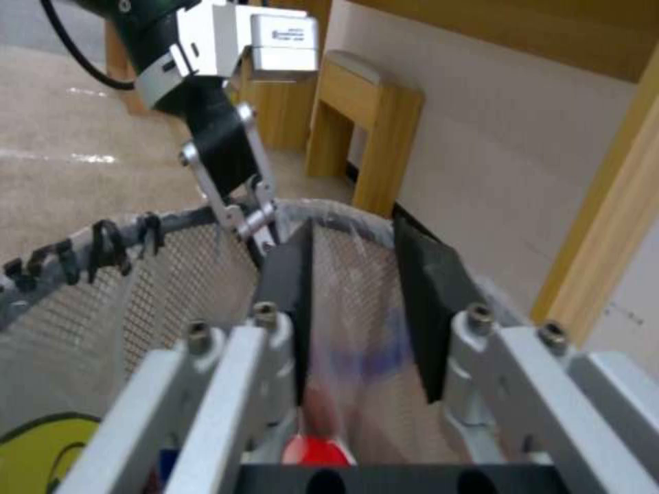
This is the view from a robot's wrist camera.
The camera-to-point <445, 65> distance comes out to 111.9 centimetres.
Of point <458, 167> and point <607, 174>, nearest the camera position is point <607, 174>.
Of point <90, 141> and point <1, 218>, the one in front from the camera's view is point <1, 218>.
